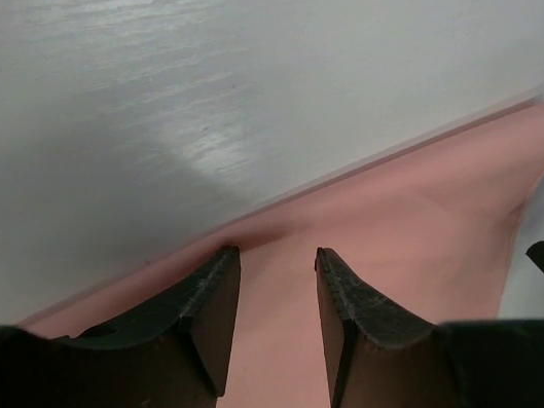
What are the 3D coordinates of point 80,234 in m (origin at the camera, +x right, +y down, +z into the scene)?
(-0.054, 0.009, 0.116)

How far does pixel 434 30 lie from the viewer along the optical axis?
0.554ft

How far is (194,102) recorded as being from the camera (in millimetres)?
121

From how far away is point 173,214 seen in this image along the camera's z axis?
131 millimetres

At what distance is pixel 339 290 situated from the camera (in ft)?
0.320

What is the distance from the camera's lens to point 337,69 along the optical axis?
147 mm

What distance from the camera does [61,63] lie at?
9.8 cm

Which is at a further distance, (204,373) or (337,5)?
(337,5)

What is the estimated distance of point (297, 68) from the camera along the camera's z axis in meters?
0.137

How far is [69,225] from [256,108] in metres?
0.066

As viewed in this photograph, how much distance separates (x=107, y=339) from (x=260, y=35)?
0.097 meters

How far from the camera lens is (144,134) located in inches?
4.56

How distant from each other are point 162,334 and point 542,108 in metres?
0.256

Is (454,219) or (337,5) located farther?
(454,219)

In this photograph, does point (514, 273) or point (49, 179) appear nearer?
point (49, 179)

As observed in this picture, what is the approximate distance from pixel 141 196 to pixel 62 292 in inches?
1.41

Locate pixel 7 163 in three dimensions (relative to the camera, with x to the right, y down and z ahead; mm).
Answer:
(-64, -10, 100)

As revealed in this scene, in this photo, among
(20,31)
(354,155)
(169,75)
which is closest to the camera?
(20,31)

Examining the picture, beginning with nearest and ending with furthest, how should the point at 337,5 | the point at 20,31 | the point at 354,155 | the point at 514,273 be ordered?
the point at 20,31 → the point at 337,5 → the point at 354,155 → the point at 514,273

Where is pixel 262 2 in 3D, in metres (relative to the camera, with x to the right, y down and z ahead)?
(-0.003, -0.060, 0.121)

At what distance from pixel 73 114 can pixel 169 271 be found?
2.31 inches

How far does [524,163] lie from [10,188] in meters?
0.261

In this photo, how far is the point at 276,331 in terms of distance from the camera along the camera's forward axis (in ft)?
0.595
